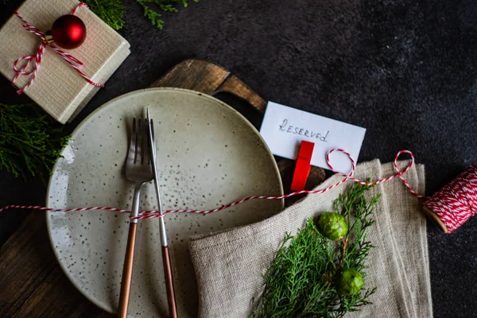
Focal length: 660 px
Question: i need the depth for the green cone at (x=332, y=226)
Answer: 56.3 cm.

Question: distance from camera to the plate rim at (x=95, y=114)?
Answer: 56.3 cm.

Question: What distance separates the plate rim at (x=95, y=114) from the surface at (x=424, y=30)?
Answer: 31.5 cm.

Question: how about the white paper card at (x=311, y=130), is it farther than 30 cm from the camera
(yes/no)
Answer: Yes.

